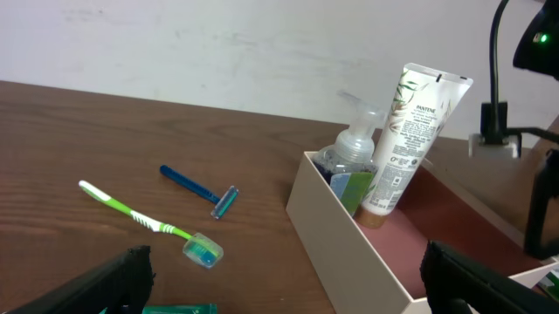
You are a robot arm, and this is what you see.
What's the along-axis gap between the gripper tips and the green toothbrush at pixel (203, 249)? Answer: 146 mm more.
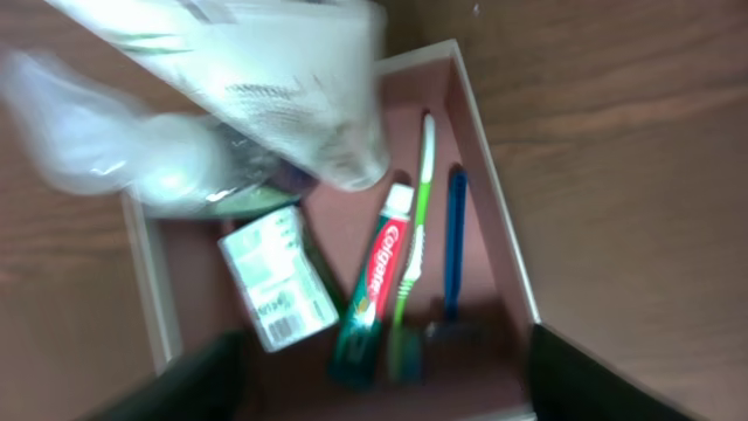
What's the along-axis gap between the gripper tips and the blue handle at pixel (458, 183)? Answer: 183 mm more.
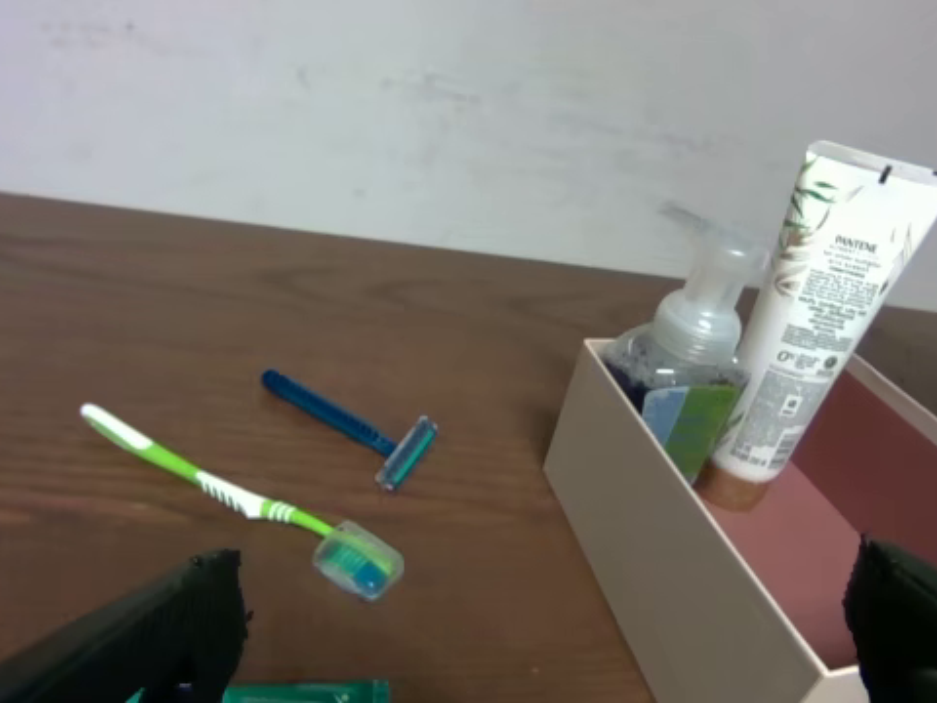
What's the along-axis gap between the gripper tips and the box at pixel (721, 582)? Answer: 96 mm more.
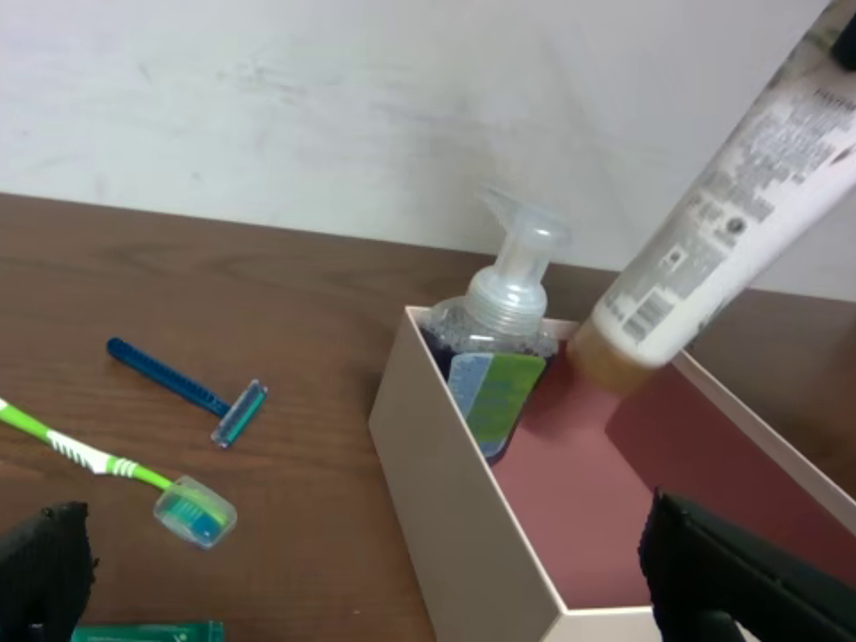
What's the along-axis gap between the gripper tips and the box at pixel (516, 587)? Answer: 82 mm more.
